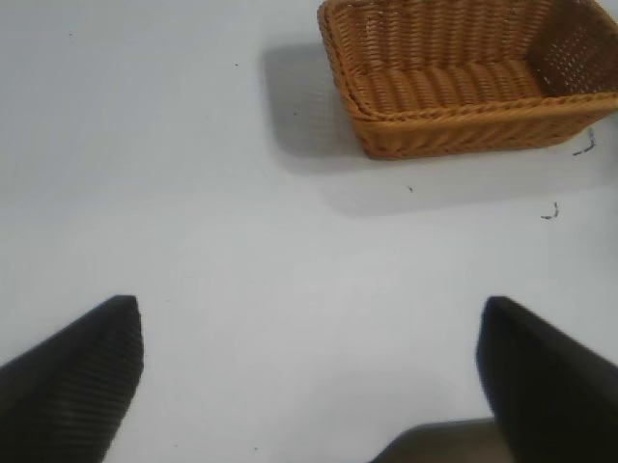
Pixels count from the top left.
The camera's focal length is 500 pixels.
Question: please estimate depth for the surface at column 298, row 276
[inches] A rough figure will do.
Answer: 15 in.

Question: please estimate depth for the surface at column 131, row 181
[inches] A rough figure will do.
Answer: 17 in.

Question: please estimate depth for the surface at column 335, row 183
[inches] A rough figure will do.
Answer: 17 in.

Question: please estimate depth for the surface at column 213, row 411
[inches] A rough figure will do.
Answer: 12 in.

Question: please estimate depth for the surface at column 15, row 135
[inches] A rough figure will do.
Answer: 18 in.

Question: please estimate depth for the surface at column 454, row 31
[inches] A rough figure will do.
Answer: 19 in.

